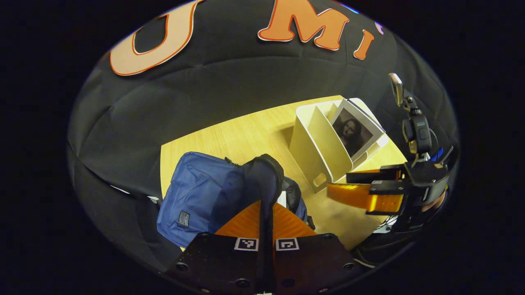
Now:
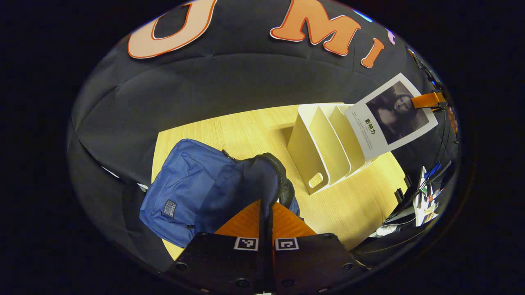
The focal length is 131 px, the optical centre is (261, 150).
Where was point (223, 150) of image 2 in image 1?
[226, 158]
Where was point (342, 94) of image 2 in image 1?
[339, 87]
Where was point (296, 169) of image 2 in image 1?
[300, 169]
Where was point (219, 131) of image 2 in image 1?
[221, 138]
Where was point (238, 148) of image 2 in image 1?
[241, 153]
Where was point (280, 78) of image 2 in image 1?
[274, 79]
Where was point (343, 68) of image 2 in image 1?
[336, 62]
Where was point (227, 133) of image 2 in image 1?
[228, 139]
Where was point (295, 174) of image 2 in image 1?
[299, 174]
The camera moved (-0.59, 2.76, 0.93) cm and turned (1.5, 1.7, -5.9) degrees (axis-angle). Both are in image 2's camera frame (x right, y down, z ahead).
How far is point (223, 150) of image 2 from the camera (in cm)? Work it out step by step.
In image 1: (226, 158)
Lens distortion: small
Corrected for the turn = (226, 158) rotated by (-1.5, -1.7, 5.9) degrees = (221, 158)
Disparity in y = 158 - 150 = 8 px, too small to triangulate
Depth ≈ 38.8 cm
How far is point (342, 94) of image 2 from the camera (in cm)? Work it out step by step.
In image 1: (339, 87)
Lens distortion: too large to triangulate
Depth ≈ 60.6 cm
